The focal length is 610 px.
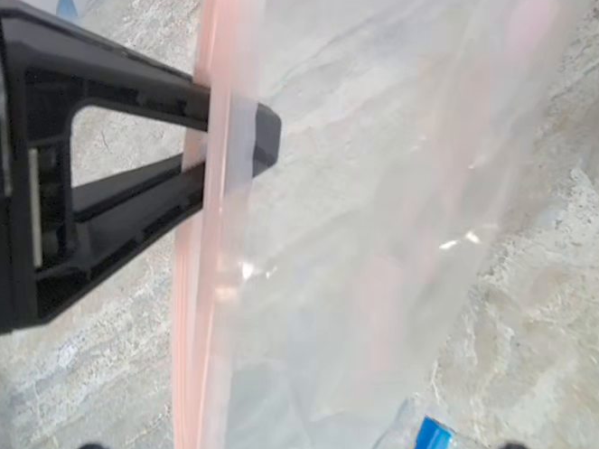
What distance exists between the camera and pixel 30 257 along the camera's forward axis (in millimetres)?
137

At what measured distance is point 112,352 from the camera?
0.428 metres

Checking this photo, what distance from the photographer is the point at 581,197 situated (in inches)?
12.72

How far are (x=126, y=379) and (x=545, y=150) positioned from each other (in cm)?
29.5

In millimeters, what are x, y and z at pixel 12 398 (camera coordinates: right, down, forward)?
(-204, 112, 456)

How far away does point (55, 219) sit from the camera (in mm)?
147

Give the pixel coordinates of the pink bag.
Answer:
(416,14)

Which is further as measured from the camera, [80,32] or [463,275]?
[463,275]

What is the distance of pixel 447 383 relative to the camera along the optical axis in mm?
332

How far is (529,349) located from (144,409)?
0.781 ft

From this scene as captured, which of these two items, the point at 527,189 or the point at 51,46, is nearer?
the point at 51,46

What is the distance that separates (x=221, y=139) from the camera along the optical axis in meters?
0.166

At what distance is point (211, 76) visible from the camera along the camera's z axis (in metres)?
0.161

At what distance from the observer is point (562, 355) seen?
0.312 metres

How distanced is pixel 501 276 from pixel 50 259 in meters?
0.249

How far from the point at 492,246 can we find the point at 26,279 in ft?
0.850

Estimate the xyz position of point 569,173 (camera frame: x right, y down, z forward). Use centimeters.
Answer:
(14.7, -2.8, 32.9)
